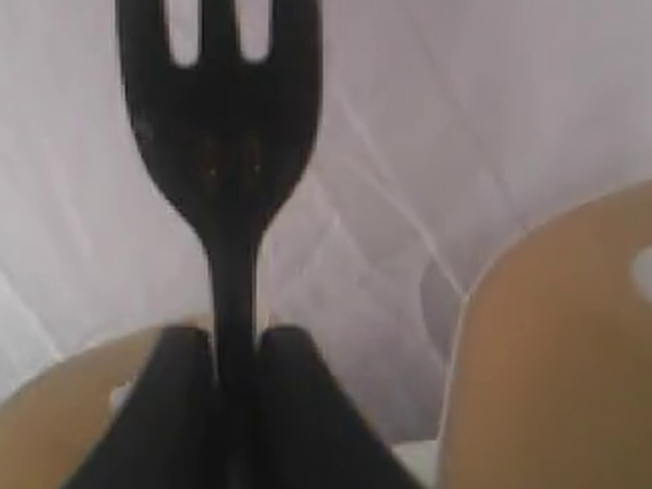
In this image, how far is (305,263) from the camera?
58.5 centimetres

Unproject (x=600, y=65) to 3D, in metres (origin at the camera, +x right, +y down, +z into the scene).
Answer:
(0.128, -0.085, 0.481)

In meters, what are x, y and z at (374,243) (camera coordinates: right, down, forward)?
(0.027, -0.001, 0.568)

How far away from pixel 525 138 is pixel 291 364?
1.387 ft

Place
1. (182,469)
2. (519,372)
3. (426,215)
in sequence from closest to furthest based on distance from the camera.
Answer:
1. (182,469)
2. (519,372)
3. (426,215)

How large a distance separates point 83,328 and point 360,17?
0.286 meters

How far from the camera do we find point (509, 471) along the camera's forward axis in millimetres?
384

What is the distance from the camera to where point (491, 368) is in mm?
389

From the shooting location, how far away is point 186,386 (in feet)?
0.334

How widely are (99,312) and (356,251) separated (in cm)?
17.7

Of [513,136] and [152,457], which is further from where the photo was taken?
[513,136]

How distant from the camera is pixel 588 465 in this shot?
417mm

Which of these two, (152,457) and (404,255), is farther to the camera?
(404,255)

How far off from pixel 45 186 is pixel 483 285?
0.303 m

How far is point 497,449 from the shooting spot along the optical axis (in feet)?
1.244

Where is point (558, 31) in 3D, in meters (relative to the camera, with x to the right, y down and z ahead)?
(0.108, -0.100, 0.475)

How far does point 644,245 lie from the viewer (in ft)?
1.273

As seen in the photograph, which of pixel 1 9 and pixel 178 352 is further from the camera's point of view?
pixel 1 9

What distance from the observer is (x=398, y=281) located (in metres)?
0.579

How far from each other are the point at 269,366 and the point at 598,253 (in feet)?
0.979

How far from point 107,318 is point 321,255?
154 millimetres

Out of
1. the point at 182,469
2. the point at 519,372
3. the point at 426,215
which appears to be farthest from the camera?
the point at 426,215

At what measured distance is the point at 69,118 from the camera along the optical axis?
21.93 inches
